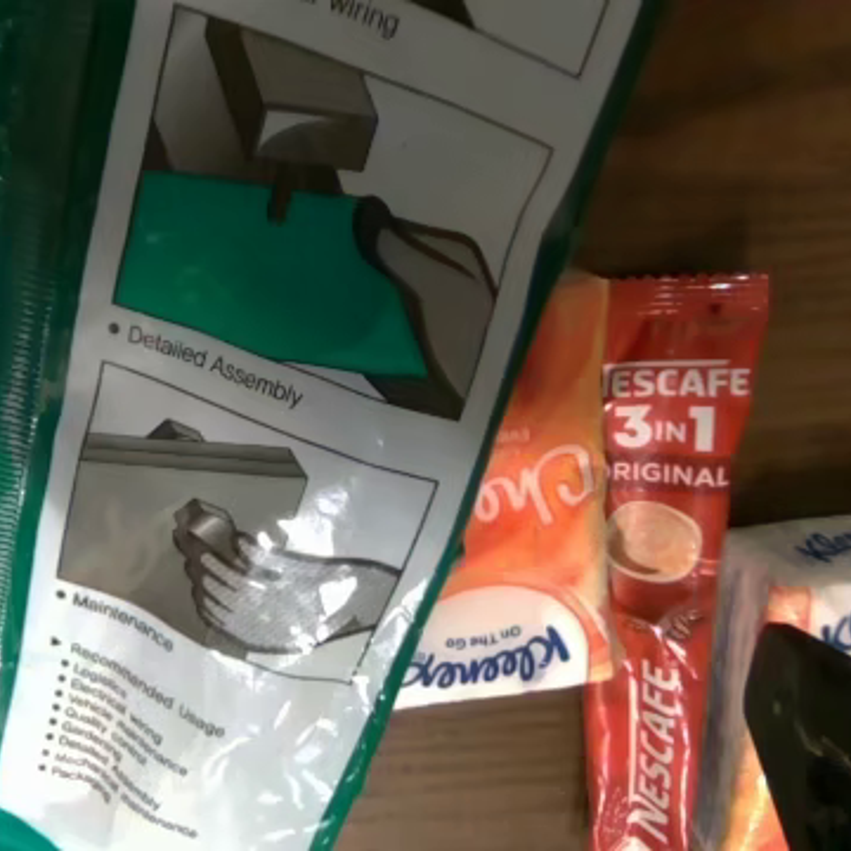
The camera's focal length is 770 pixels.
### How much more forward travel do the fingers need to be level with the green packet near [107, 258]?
1.2 in

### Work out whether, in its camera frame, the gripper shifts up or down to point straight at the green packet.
up

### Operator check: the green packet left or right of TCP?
left

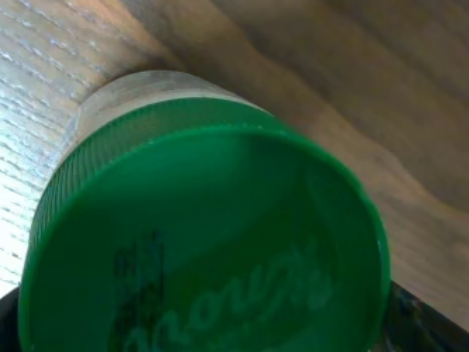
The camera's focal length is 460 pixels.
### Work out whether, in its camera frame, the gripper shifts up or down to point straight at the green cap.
up

